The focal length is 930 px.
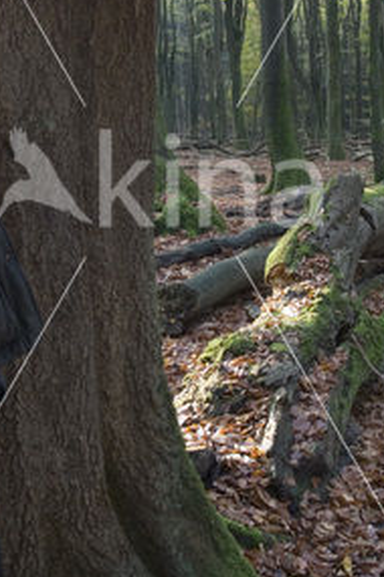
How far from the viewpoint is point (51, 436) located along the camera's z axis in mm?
3289

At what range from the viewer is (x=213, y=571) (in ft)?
12.1

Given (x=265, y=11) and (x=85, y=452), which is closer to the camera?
(x=85, y=452)

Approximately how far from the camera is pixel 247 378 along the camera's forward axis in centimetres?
590

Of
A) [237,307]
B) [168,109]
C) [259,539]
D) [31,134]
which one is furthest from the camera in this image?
[168,109]

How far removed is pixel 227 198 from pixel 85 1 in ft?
38.6

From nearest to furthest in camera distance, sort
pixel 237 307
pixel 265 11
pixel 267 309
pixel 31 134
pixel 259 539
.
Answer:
pixel 31 134, pixel 259 539, pixel 267 309, pixel 237 307, pixel 265 11

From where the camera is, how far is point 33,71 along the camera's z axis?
3031 millimetres

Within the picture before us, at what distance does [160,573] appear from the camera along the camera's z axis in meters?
3.63

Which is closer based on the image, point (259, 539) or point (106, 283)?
point (106, 283)

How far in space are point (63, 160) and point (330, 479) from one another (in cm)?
301

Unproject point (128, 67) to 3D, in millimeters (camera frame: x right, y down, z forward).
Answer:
(-231, -803, 3294)

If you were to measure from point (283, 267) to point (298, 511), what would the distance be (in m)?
2.91

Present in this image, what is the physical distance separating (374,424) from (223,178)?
12384 millimetres

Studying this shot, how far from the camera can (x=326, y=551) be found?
4646mm

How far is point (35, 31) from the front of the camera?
9.87ft

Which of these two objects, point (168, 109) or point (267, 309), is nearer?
point (267, 309)

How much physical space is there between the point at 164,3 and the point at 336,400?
88.7 ft

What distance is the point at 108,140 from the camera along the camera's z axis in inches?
129

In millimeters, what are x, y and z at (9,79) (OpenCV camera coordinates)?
(-610, -696, 3014)

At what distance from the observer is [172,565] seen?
143 inches

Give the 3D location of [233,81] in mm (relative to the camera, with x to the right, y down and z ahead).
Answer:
(1261, -6281, 27642)

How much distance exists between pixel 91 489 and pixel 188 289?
4463 mm
